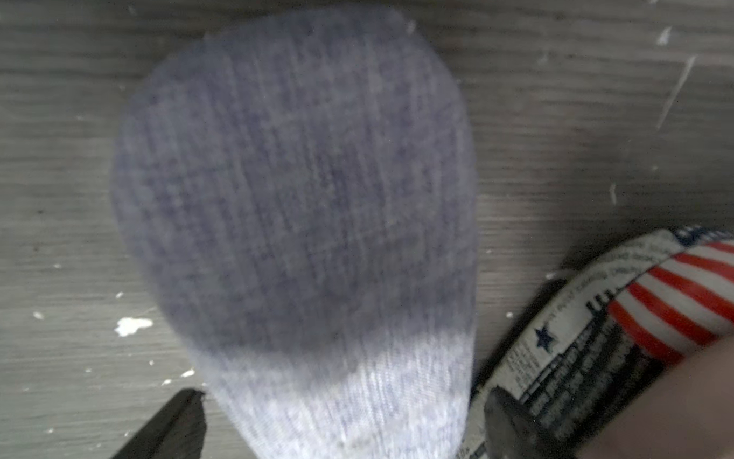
How far is the flag-and-newsprint case at <647, 322> from where the picture was taken? Reply in plain English.
It's 9.5 cm away.
How far is the spot at pixel <572, 79> from where the picture was taken? Reply in plain English.
It's 8.2 cm away.
How far is the spot at pixel <588, 346> from where the picture was taken? Reply in plain English.
It's 10.6 cm away.
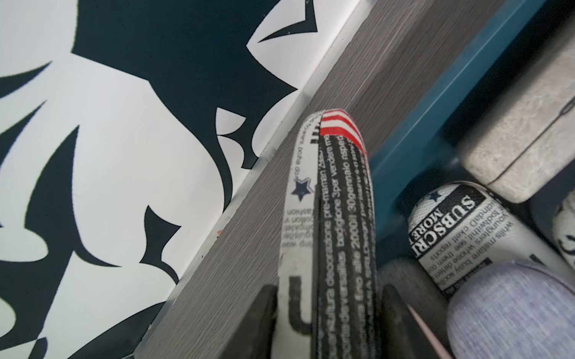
How far is the teal storage box at <446, 96> from where the picture was taken? Reply in plain English.
It's 12.4 cm away.
How far is the spot at pixel <497, 138> from where the picture was taken? Reply in plain English.
It's 10.4 cm away.
How far is the spot at pixel <522, 308> from where the picture was taken? Reply in plain English.
It's 9.8 cm away.
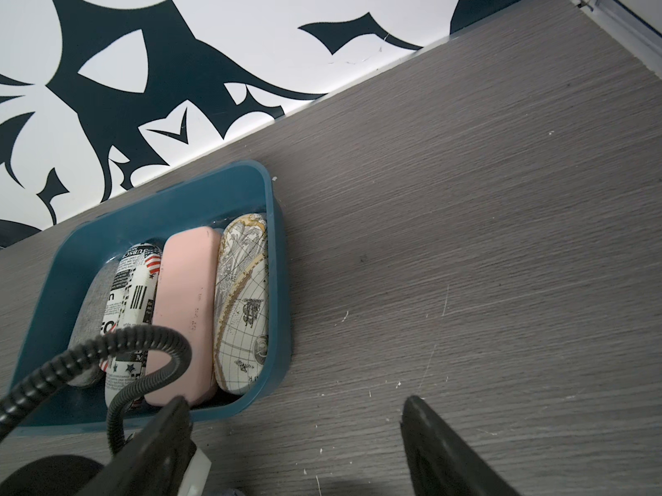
How far is the spot at pixel <491, 111> from where the picture was taken? Reply in plain English.
It's 33.9 cm away.
How far is the pink case at <183, 310> from where the picture was taken? Reply in plain English.
It's 25.6 cm away.
How far is the flag-print case at <133, 293> from where the picture was taken? Reply in plain English.
It's 27.7 cm away.
